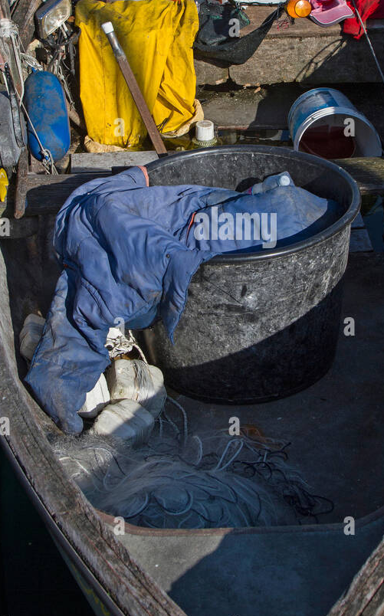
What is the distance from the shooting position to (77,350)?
11.6ft

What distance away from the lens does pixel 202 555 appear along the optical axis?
2867mm

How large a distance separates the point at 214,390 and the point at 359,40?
317cm

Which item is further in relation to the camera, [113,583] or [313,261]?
[313,261]

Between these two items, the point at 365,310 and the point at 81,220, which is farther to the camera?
the point at 365,310

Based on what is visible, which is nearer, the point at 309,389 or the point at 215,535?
the point at 215,535

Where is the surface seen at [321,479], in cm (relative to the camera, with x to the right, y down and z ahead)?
(55, 72, 355)

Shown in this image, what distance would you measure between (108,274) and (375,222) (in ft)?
9.69

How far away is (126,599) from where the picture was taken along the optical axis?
2483 millimetres

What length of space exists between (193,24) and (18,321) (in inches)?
91.9

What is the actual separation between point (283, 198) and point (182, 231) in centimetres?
45

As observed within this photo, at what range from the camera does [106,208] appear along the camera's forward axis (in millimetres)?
3379

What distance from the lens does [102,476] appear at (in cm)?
340

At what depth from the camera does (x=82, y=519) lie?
276cm

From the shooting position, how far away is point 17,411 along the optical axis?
3.19 m

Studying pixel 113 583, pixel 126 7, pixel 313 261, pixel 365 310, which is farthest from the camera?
pixel 126 7

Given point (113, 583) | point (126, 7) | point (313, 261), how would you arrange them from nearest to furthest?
point (113, 583) → point (313, 261) → point (126, 7)

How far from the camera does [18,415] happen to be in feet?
10.4

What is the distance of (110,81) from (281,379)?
246cm

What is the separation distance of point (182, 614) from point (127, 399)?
1.41 m

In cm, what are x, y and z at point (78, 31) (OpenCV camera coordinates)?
(-75, -183, 549)

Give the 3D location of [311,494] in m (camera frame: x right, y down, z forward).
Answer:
(0.49, 0.76, 3.46)

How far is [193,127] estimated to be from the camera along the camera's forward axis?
5382 mm
